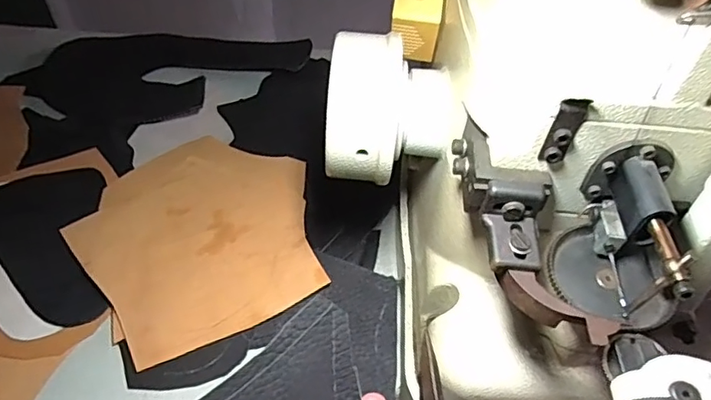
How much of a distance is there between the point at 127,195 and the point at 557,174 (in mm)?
358

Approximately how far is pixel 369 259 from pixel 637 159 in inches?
9.96

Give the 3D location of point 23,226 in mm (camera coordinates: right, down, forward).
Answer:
(-265, 21, 432)

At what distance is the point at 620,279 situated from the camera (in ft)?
0.813

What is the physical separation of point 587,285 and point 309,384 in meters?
0.143

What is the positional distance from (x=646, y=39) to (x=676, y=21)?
0.010 m

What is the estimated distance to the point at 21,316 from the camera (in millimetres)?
395

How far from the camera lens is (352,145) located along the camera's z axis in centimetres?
28.2

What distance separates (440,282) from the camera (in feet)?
1.060

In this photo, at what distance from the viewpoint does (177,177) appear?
1.563ft

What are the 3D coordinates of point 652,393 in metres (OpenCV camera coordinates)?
(0.103, 0.067, 0.188)

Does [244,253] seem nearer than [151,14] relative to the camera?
Yes

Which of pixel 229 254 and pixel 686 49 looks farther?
pixel 229 254

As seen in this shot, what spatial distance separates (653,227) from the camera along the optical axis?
0.212 metres

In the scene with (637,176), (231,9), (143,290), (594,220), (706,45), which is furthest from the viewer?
(231,9)

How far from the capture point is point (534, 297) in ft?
0.741

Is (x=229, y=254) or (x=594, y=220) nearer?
(x=594, y=220)

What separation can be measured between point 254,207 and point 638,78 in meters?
0.324

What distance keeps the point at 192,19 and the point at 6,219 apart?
90.6 centimetres

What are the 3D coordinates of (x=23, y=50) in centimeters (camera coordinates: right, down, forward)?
(-40.5, -18.2, 66.0)

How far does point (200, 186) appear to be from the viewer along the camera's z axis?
1.546 ft

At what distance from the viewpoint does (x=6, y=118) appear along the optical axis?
1.700ft

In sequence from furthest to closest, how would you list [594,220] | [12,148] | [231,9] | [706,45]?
[231,9]
[12,148]
[594,220]
[706,45]
